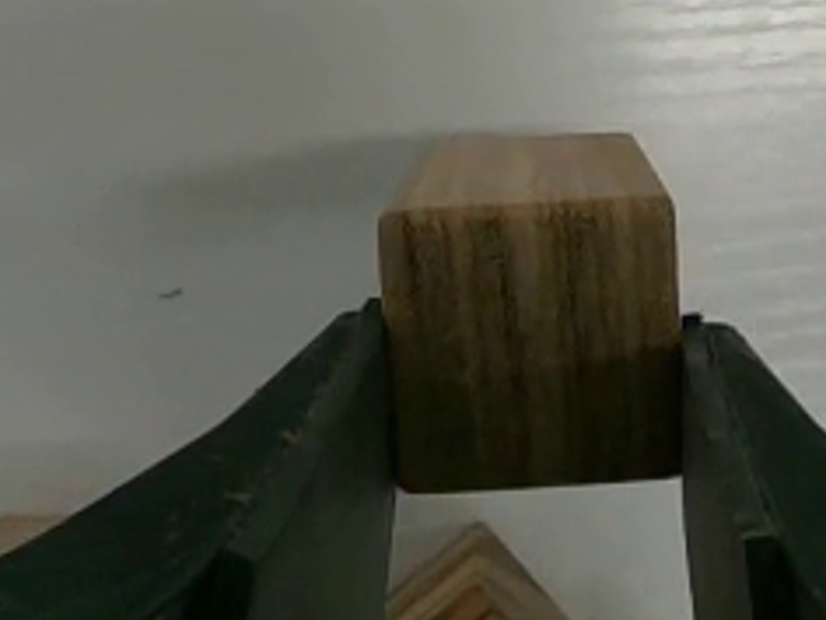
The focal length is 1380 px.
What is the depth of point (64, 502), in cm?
23.4
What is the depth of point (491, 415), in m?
0.14
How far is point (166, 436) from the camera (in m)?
0.23
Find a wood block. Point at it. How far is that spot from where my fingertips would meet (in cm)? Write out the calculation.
Where the fingertips would meet: at (538, 348), depth ≈ 14.9 cm
Wood block: at (530, 281), depth ≈ 13.7 cm
Forward = object depth - fingertip depth = 13.7 - 14.9 = -1.2 cm
Right of the fingertips ≈ 0.0 cm
Down from the fingertips ≈ -0.8 cm
Distance = √(forward² + right² + down²) = √((-1.2)² + 0.0² + (-0.8)²) = 1.4 cm
